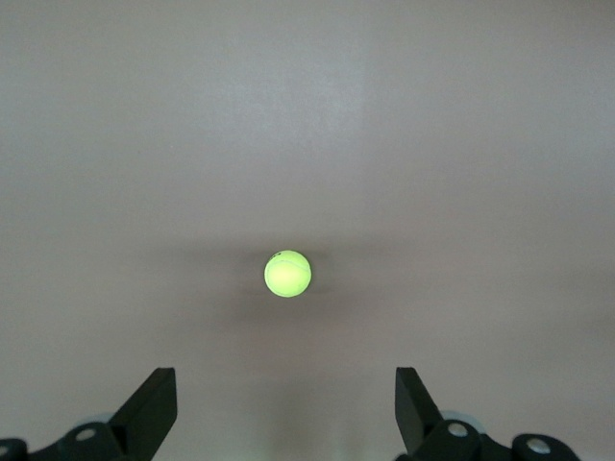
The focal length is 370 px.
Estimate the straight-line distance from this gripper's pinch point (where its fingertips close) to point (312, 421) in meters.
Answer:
0.514

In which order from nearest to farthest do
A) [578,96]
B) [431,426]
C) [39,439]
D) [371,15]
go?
[431,426] < [371,15] < [578,96] < [39,439]

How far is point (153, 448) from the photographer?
0.420 feet

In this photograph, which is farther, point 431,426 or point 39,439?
point 39,439

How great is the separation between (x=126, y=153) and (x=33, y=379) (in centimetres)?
38.9

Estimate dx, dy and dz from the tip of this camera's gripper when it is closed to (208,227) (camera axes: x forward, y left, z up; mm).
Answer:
(376, 138, 73)

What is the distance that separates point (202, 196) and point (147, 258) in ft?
0.411

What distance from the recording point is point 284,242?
1.806ft

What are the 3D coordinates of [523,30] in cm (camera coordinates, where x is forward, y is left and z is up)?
(50.3, -29.0, 27.9)

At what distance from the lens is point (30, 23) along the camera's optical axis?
47.5 cm

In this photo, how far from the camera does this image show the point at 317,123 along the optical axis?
1.695 feet

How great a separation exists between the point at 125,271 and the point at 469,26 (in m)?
0.595

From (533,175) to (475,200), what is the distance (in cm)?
9.3

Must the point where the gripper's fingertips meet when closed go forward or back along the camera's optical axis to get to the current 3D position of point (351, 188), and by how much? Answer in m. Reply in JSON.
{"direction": "forward", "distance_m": 0.373}

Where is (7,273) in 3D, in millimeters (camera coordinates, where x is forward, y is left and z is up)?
(541, 445, -57)

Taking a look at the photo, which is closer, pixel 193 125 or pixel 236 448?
pixel 193 125

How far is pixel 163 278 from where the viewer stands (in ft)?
1.814

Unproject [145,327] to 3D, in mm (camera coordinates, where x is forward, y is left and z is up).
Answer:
(568, 253, -142)

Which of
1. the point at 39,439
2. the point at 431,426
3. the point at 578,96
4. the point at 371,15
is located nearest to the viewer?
the point at 431,426

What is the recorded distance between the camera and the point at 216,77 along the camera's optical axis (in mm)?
498

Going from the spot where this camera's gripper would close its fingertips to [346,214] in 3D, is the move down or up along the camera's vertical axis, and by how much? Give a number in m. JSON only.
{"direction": "up", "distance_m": 0.091}

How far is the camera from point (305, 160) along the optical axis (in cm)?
52.6

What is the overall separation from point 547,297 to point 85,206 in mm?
713

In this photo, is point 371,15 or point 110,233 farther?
point 110,233

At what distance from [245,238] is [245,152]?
0.124 m

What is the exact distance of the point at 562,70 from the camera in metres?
0.516

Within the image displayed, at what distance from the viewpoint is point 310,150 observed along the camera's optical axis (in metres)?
0.524
